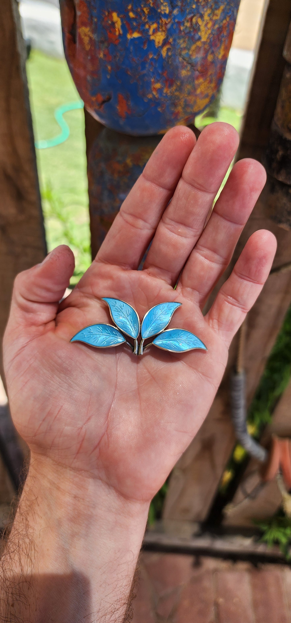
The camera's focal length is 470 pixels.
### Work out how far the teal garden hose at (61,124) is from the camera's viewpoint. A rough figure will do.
1486 mm

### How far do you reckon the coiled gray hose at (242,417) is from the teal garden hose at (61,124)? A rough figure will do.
1187 mm

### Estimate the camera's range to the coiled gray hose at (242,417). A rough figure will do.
655 mm

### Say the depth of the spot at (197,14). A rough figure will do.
352 mm

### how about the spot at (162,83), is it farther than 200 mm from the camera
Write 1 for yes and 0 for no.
1

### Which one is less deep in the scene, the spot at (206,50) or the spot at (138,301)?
The spot at (206,50)

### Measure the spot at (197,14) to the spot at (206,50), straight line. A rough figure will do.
27 mm

